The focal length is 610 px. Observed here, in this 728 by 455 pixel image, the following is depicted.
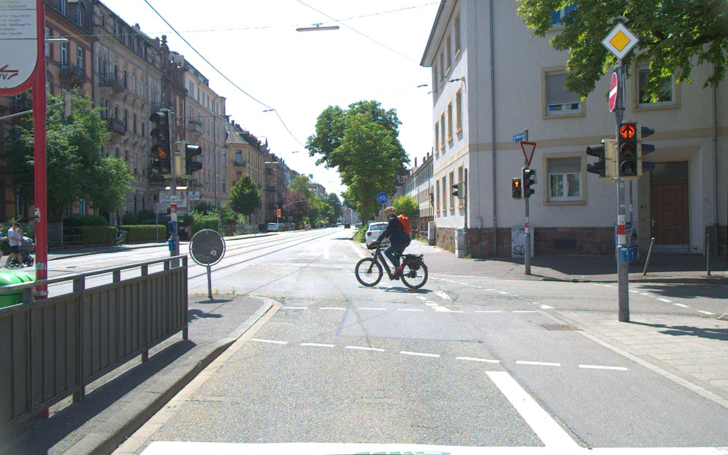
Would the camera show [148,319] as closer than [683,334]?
Yes

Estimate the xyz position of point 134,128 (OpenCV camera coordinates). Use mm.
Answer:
(-22609, -8758, 58810)

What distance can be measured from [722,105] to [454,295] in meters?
12.8

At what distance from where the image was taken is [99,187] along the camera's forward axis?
120ft

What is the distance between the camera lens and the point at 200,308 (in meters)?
10.7

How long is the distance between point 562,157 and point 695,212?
471cm

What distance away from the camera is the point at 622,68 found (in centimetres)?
978

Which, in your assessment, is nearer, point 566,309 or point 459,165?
point 566,309

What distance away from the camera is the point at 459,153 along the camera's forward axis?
83.8 ft

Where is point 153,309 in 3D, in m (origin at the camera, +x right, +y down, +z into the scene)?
(-2.24, 0.85, 6.33)

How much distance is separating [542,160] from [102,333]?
19543mm

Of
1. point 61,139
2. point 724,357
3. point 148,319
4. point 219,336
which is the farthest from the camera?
point 61,139

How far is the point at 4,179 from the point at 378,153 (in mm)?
28055

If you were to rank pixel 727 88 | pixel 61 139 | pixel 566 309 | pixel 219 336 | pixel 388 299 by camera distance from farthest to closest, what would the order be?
pixel 61 139
pixel 727 88
pixel 388 299
pixel 566 309
pixel 219 336

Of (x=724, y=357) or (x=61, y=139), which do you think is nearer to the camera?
(x=724, y=357)

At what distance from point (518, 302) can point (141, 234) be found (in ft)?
128

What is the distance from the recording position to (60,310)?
174 inches

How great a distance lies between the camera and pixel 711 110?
20.1 metres

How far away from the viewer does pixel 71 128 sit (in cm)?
3604

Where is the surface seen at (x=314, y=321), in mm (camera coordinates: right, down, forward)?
(-859, 1447, 9521)

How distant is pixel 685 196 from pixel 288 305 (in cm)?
1599

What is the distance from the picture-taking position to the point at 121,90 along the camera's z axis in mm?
52799

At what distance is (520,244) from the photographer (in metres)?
22.4
